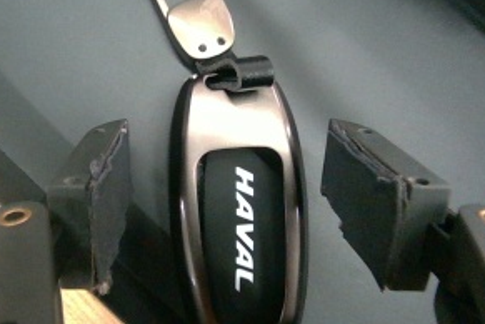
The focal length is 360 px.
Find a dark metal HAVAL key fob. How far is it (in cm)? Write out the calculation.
Location: (237, 176)
Opposite edges: (170, 198), (305, 198)
Size in the image = 305 − 170 = 135 px
True size ≈ 3.8 cm
Distance = focal length × true size ÷ size in the image = 360 × 3.8 ÷ 135 = 10.1 cm
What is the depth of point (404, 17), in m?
0.132
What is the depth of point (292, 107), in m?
0.127
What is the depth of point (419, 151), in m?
0.128
